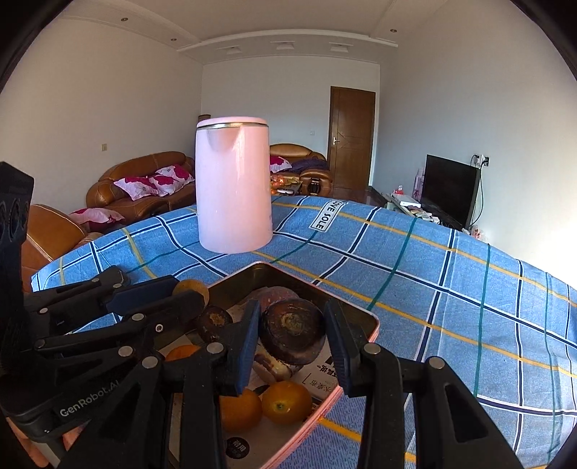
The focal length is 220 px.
The difference in camera distance, the tall pink kettle at (x=234, y=187) minus the dark purple round fruit at (x=292, y=332), is 20.8 centimeters.
Depth-wise, of the pink-rimmed tray at (x=373, y=324) and point (x=310, y=214), the nearer is the pink-rimmed tray at (x=373, y=324).
Comparing point (x=225, y=218) and point (x=174, y=363), the more distant object is point (x=225, y=218).
